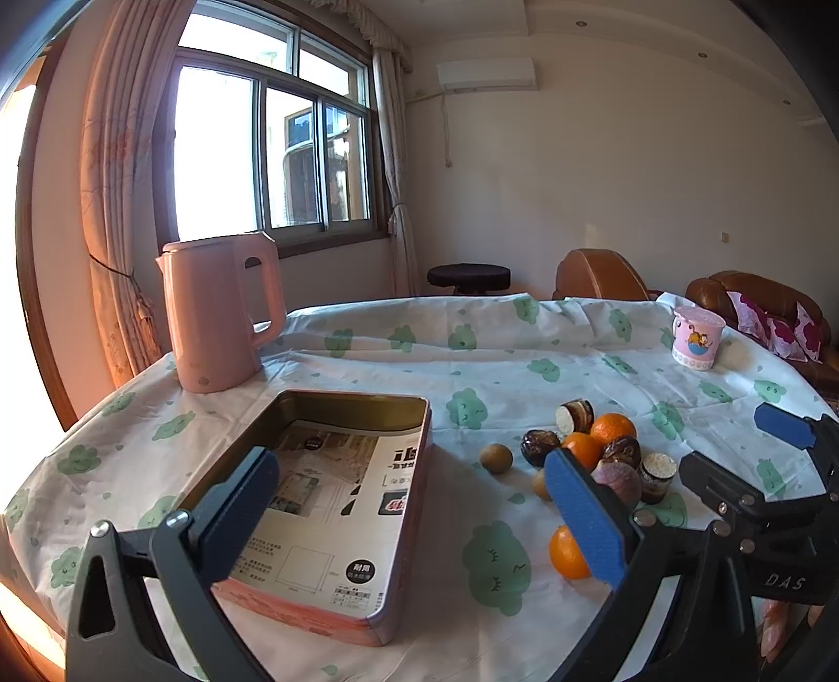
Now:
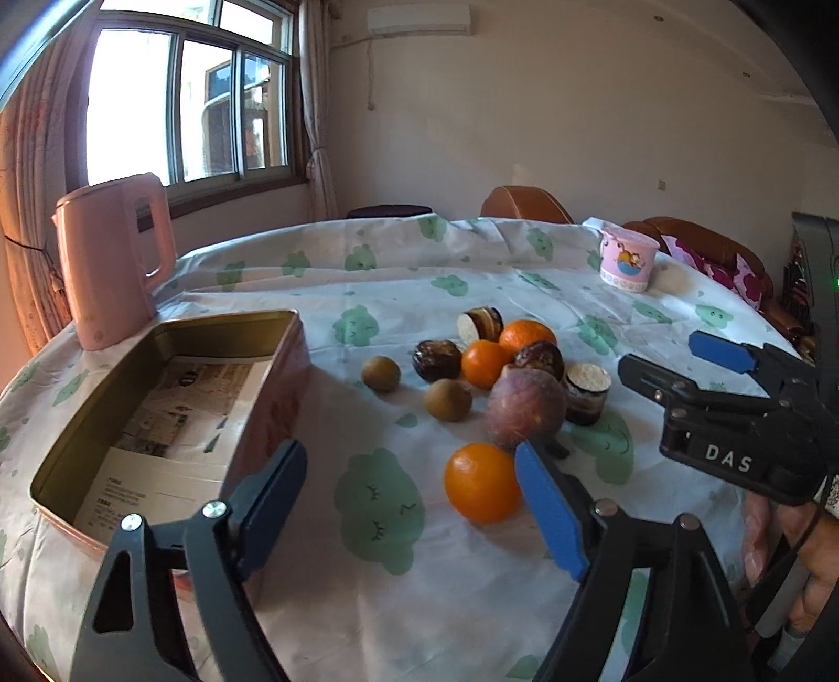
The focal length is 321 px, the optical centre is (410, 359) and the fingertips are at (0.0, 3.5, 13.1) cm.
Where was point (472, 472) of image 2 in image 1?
[574, 544]
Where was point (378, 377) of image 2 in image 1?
[496, 462]
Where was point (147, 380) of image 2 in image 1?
[270, 440]
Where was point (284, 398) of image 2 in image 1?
[422, 478]
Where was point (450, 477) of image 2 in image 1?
[554, 545]
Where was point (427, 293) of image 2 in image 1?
[525, 378]
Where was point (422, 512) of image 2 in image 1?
[530, 570]
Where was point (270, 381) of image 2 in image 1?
[418, 465]
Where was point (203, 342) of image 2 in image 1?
[327, 411]
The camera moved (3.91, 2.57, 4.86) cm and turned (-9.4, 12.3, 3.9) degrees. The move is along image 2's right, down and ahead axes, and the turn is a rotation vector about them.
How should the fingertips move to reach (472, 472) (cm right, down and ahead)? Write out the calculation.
Match in image 1: (574, 544)
Lens distortion: too large to triangulate
Depth by eye ≈ 13.0 cm
Right of the camera ≈ 2.7 cm
Down from the camera ≈ 4.9 cm
From the fingertips = (right, down, depth) − fingertips = (2.7, 4.9, 13.0) − (0.0, 3.5, 13.1) = (2.7, 1.4, -0.1) cm
Is that point where the fingertips would close? maybe
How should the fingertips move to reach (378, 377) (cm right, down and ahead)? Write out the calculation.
Match in image 1: (496, 462)
Lens distortion: too large to triangulate
Depth by eye ≈ 21.2 cm
Right of the camera = (x − centre x) × depth / focal length = (378 − 410) × 21.2 / 321 = -2.1 cm
Down from the camera = (y − centre y) × depth / focal length = (377 − 359) × 21.2 / 321 = 1.2 cm
From the fingertips = (right, down, depth) − fingertips = (-2.1, 1.2, 21.2) − (0.0, 3.5, 13.1) = (-2.1, -2.3, 8.1) cm
Is that point where the fingertips would close? no
